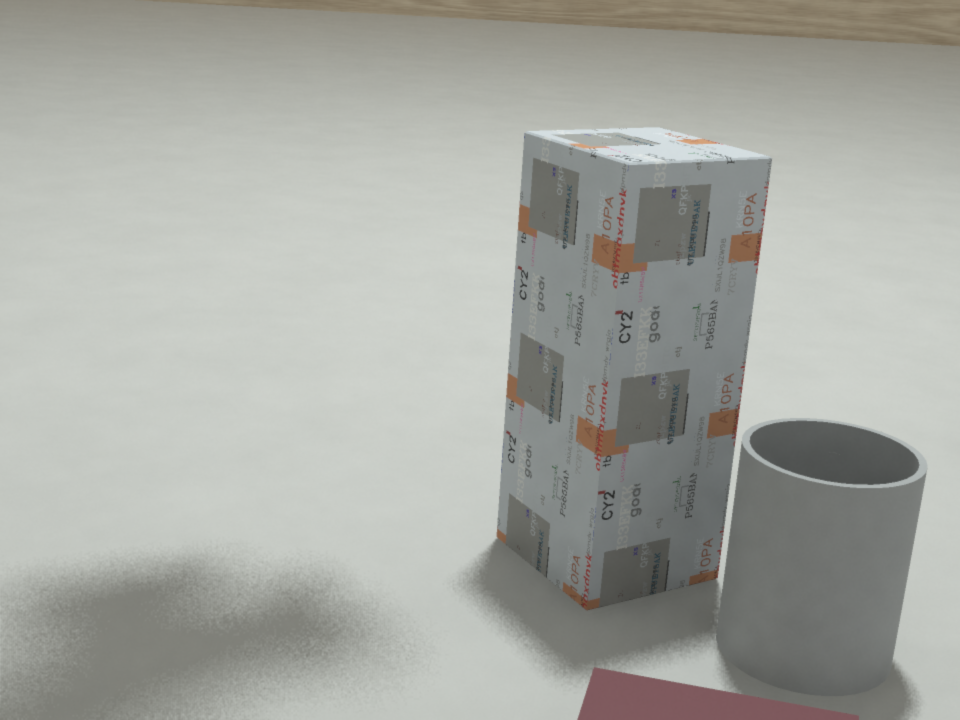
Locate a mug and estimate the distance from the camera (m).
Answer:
(819, 554), 0.486 m

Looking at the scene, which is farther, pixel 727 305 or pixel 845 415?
pixel 845 415

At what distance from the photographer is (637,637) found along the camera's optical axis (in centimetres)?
53.7

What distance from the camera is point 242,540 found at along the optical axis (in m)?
0.598

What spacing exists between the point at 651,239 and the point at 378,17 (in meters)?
3.296

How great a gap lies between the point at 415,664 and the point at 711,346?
176mm

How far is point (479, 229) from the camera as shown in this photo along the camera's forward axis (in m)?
1.227

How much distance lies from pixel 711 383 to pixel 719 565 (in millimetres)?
100

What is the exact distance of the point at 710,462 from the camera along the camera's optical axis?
56.4 centimetres

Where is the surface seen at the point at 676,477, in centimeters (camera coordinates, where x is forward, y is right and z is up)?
(55.7, 8.3, -5.0)

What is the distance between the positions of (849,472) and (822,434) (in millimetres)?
19

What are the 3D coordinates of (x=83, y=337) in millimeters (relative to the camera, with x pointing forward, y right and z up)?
(859, -259, 15)

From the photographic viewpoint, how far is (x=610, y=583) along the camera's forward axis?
556 millimetres

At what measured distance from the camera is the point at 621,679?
40.5cm

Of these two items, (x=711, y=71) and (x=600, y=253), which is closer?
(x=600, y=253)

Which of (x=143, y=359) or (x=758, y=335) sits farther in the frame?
(x=758, y=335)

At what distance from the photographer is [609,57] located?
9.627 ft

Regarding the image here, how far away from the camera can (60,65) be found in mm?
2215
